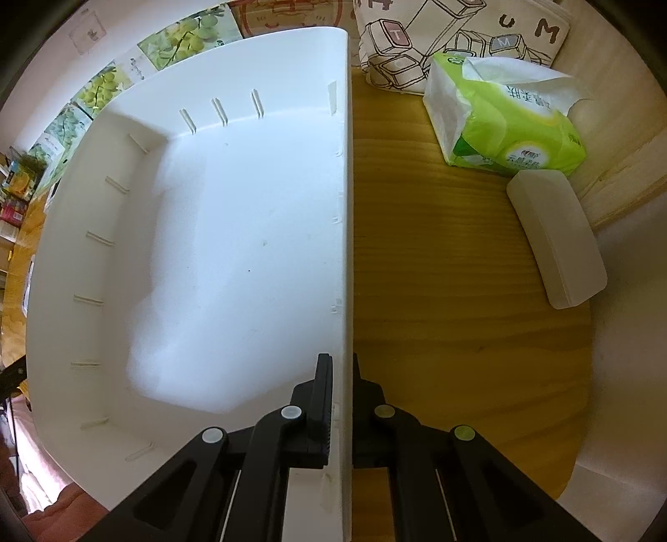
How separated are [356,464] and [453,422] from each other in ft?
0.35

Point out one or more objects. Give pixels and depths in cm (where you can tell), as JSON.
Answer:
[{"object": "white case", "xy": [554, 241], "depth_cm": 13.2}, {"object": "green tissue pack", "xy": [508, 116], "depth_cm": 12.0}, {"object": "printed bag", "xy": [455, 37]}]

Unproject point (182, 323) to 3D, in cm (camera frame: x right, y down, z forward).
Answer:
(-12.0, 2.4, 17.3)

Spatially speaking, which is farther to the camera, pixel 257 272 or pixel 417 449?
pixel 257 272

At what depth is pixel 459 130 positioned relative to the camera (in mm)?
148

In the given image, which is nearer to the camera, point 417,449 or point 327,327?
point 417,449

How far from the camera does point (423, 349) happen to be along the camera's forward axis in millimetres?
152

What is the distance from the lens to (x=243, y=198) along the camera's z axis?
193mm

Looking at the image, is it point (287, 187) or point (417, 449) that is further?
point (287, 187)

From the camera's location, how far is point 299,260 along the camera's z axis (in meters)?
0.18

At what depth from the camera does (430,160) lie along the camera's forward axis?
18.5 cm

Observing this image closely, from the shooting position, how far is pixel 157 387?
0.16m

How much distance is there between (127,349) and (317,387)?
0.20 metres

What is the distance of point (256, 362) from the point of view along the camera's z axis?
0.16m

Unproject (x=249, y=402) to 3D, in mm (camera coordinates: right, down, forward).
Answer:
(-60, 74, 156)

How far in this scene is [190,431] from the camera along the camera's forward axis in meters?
0.15

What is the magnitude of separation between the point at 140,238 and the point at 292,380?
199mm

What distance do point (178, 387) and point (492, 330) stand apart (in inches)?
9.20
